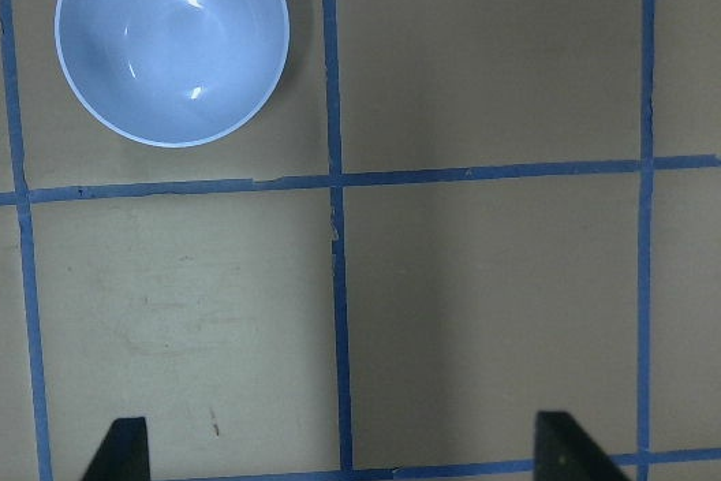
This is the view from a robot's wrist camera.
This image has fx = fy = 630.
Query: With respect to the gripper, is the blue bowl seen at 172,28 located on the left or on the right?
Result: left
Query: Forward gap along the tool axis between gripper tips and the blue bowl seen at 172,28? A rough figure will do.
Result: 13 inches
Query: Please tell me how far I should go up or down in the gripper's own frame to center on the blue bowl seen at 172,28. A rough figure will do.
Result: up by 6 inches
